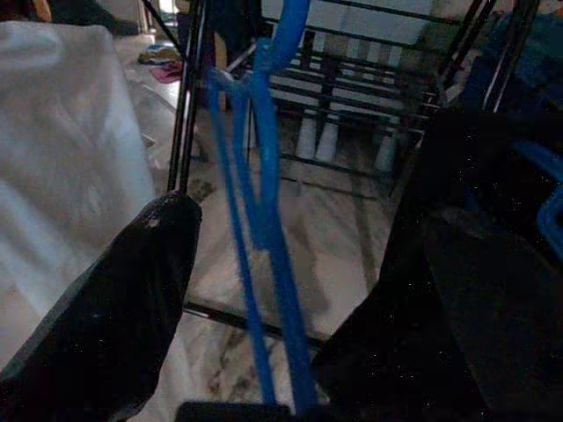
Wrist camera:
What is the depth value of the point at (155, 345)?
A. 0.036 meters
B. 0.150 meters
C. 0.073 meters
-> C. 0.073 meters
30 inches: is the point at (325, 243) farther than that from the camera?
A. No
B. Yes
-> B. Yes
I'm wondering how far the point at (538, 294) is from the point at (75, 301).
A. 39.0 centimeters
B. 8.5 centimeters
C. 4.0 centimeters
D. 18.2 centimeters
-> B. 8.5 centimeters
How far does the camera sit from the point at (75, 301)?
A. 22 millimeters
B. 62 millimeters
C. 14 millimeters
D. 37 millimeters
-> B. 62 millimeters
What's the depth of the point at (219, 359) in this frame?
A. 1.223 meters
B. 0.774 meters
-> B. 0.774 meters
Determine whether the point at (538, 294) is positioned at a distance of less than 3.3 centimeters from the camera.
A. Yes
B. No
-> B. No
